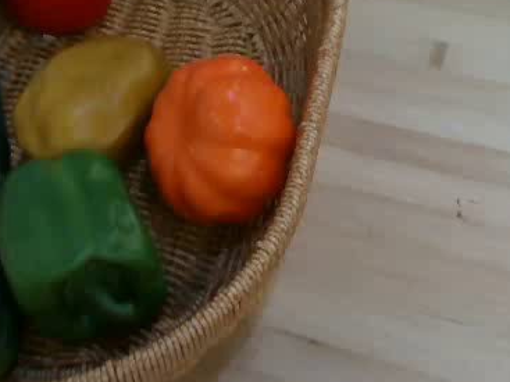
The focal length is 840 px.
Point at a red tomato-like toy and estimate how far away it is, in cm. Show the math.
Location: (59, 9)
Edge pixels: (6, 8), (109, 8)
Size in the image = 109 - 6 = 103 px
Actual size ≈ 5.7 cm
Distance = focal length × actual size / size in the image = 840 × 5.7 / 103 = 46.5 cm
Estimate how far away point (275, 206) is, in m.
0.422
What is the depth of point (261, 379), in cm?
42.4
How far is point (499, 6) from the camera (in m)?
0.522
